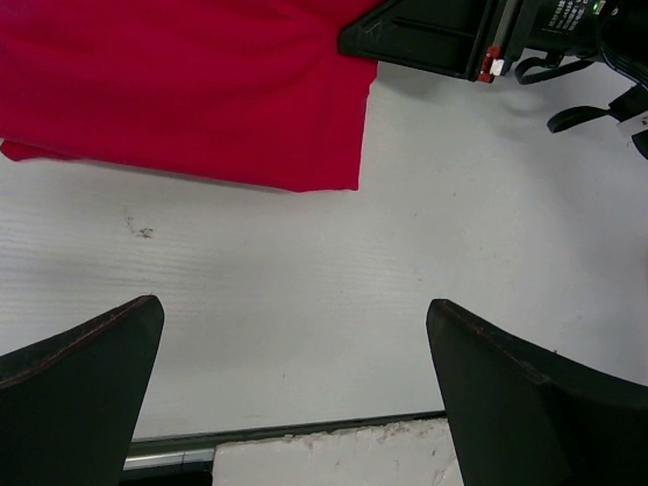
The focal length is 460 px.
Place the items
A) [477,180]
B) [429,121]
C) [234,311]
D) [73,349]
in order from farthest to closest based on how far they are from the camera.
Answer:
[477,180], [429,121], [234,311], [73,349]

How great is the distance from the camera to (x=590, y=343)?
49.5 centimetres

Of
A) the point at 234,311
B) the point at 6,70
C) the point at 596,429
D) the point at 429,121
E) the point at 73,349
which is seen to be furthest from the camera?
the point at 429,121

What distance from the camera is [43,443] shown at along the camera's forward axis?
0.270ft

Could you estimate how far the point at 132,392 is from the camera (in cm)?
12.4

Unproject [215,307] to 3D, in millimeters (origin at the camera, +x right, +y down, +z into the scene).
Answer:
(-70, 42, 293)

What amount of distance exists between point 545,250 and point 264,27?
0.321 m

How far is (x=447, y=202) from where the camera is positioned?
0.361 meters

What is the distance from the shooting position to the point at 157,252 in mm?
269

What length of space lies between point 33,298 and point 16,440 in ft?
0.657

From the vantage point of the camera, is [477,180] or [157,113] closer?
[157,113]

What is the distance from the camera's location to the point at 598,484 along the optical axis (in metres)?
0.064

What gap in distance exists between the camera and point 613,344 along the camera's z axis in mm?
517

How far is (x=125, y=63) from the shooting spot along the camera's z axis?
0.229 m

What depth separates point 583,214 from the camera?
0.441 meters

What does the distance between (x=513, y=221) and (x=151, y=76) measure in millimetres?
310

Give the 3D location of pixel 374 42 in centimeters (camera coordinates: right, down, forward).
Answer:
(2.9, -11.8, 27.1)

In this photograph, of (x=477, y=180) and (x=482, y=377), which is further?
(x=477, y=180)

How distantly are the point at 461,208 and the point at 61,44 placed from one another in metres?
0.290

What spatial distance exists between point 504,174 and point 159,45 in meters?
0.282

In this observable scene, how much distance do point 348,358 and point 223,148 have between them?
18.5cm

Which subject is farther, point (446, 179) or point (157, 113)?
point (446, 179)

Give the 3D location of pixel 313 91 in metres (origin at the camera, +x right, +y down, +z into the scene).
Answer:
(-0.006, -0.092, 0.278)
